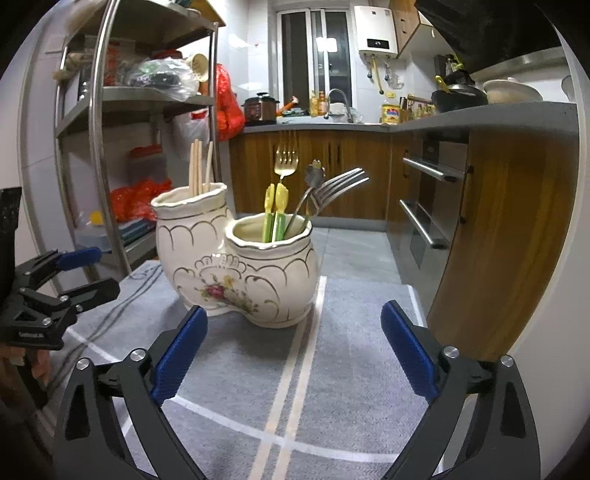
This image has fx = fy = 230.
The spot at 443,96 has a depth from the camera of seventy centimetres.
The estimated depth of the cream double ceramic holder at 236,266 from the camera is nineteen centimetres.
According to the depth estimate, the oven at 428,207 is seventy-three centimetres from the camera.
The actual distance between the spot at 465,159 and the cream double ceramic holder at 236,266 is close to fifty-nine centimetres.
